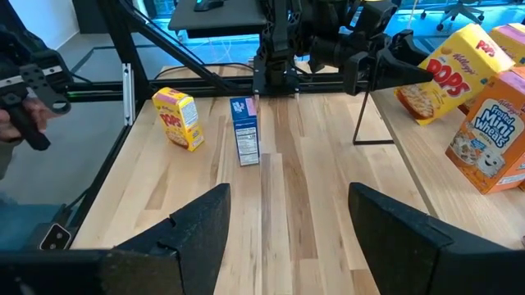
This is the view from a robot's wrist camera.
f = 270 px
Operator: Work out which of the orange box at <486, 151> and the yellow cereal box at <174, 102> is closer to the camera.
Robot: the orange box
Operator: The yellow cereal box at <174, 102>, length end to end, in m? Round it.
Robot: approx. 0.14 m
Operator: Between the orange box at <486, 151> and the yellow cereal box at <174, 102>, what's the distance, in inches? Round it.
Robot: approx. 19 in
